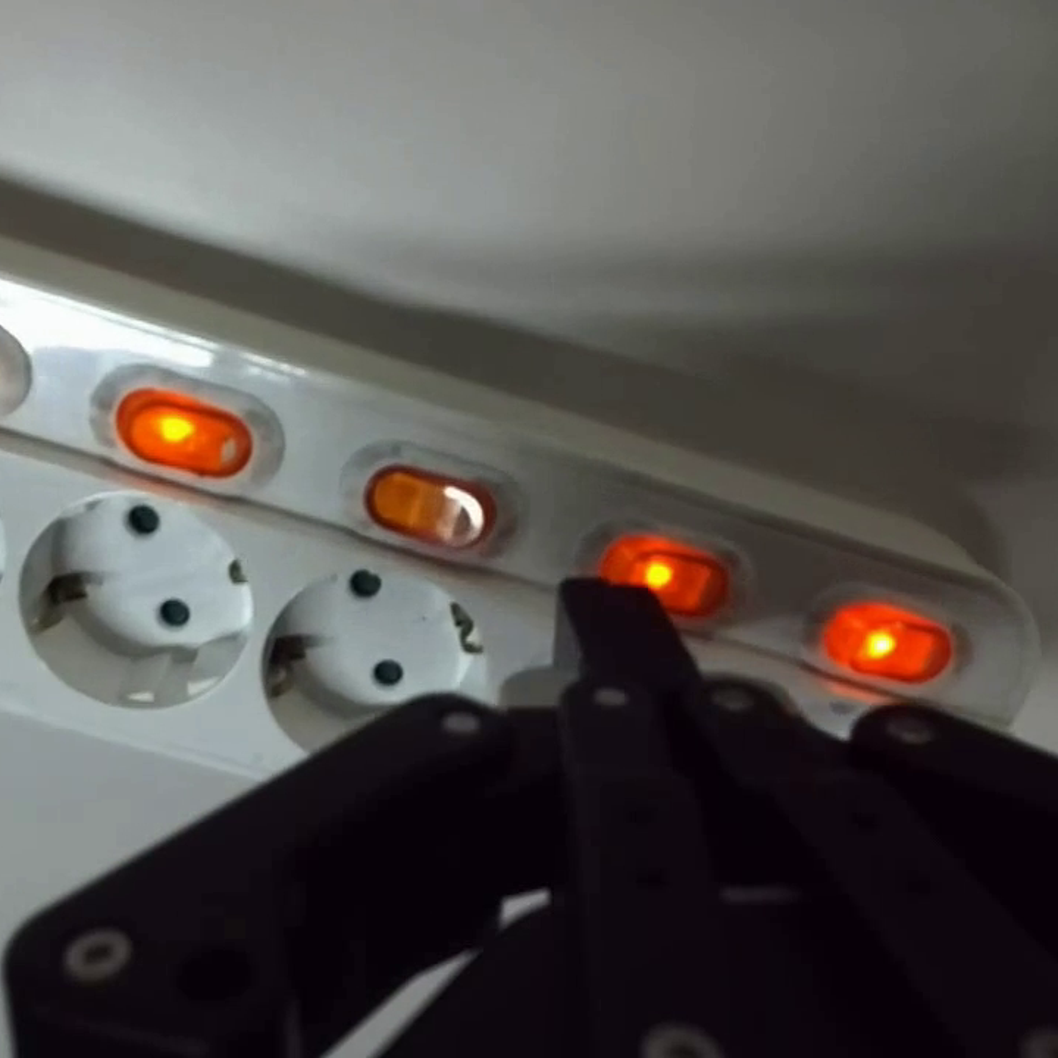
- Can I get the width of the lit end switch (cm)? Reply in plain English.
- That'd be about 1.5 centimetres.
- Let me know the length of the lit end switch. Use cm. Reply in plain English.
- Maybe 2.5 centimetres.
